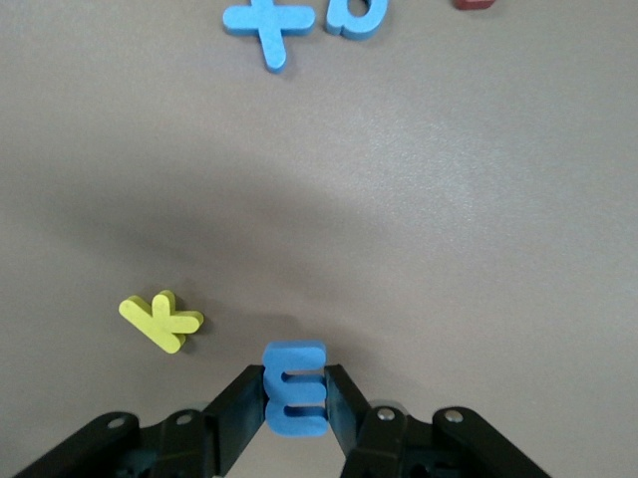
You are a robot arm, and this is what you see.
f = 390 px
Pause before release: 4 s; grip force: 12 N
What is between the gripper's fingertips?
A blue letter-shaped piece.
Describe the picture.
A black gripper holds a blue letter-shaped piece over a plain grey surface, with a small yellow piece to the left and blue and red pieces cut off at the top edge.
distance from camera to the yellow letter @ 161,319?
approximately 6.8 inches
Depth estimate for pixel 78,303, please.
approximately 7.0 inches
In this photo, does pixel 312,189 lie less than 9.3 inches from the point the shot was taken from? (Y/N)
Y
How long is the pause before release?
The pause before release is 4 s.
